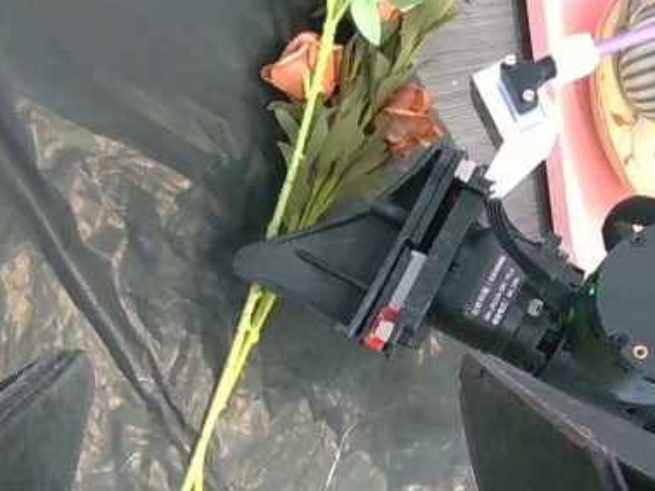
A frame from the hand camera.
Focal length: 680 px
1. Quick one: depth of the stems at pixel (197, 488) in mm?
356
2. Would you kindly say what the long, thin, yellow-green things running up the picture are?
Flower stems
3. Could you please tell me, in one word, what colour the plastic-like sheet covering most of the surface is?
Black
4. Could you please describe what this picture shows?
A black robotic gripper reaches over orange-pink flowers with long green stems lying on a dark, shiny sheet, with part of a pink object at the upper right.
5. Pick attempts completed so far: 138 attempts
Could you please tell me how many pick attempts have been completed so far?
138 attempts
